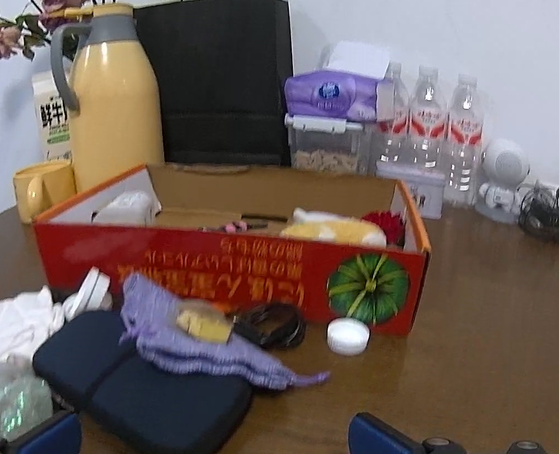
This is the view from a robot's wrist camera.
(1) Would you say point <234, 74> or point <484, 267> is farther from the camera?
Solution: point <234, 74>
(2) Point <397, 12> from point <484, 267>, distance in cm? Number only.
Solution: 44.7
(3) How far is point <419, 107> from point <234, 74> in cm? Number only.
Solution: 29.3
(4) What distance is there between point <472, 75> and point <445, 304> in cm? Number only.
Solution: 46.8
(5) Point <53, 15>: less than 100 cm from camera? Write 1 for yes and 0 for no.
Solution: 1
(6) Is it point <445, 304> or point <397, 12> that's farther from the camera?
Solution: point <397, 12>
